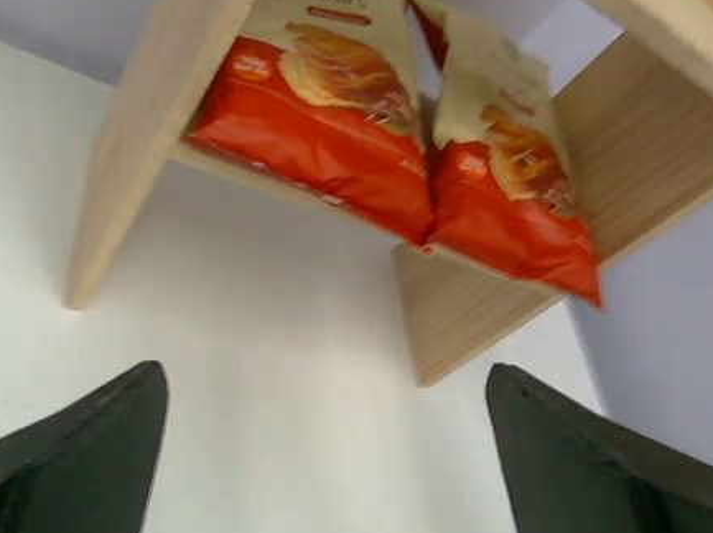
- forward gap from the gripper tips along the tool axis to the bag at x=310, y=101: 29.5 centimeters
- side shift to align with the bag at x=310, y=101: left: 2.0 centimeters
